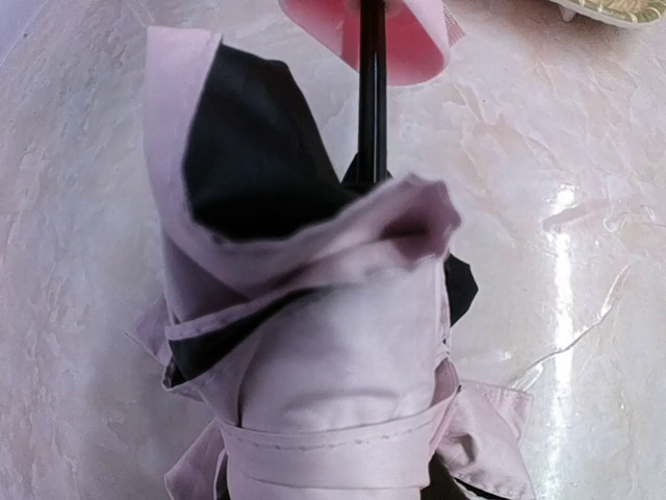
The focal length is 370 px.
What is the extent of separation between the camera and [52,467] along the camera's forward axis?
124 millimetres

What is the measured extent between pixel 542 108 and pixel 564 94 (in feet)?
0.062

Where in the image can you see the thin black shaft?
(372, 94)

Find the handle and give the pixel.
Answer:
(406, 42)

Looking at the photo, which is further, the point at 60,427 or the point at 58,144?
the point at 58,144

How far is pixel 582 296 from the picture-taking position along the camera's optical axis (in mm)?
117

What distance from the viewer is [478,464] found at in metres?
0.074

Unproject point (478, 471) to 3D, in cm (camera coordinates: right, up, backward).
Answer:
(3.5, -5.4, -7.4)

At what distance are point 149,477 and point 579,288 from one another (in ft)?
0.616

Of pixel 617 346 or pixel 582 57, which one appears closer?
pixel 617 346

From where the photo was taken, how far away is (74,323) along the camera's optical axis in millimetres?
145

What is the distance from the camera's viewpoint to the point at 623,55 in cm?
14.6

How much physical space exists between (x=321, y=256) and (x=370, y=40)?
0.197 feet

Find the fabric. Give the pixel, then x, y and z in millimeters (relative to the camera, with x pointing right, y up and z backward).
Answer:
(333, 344), at (0, -13, -52)

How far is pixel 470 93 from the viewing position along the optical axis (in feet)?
0.492

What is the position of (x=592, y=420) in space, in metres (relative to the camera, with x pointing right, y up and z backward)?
(0.096, -0.063, -0.103)

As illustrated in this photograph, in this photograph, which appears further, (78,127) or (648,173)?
(78,127)

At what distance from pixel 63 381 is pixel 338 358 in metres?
0.164

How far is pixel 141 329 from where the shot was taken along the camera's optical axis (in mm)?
138

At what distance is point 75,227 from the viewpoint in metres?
0.161
